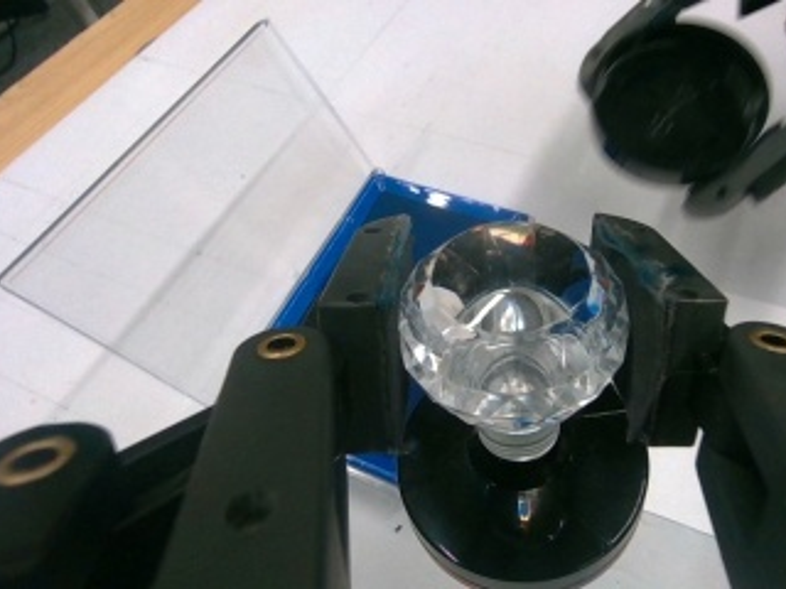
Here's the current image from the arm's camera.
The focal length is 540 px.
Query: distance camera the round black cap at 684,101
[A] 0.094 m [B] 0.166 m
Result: B
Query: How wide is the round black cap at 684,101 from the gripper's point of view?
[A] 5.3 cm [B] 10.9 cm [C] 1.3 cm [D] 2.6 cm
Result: A
